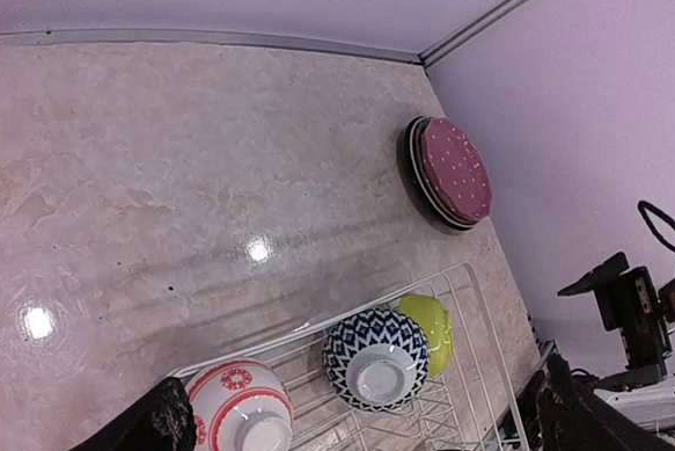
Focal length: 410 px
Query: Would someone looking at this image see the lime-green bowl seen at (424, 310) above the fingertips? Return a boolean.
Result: true
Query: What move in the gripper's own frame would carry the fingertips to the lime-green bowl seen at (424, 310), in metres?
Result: 0.075 metres right, 0.222 metres down, 0.282 metres forward
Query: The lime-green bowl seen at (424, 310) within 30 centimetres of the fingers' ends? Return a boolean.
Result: false
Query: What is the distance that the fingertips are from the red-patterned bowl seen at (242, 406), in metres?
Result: 0.239 metres
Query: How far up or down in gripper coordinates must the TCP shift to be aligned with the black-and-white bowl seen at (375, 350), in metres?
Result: 0.205 metres down
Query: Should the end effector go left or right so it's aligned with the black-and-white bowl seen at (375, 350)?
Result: right
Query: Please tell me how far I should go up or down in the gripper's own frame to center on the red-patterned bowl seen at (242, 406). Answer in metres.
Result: 0.184 metres down
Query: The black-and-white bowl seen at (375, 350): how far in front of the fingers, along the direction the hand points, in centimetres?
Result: 20.6 centimetres
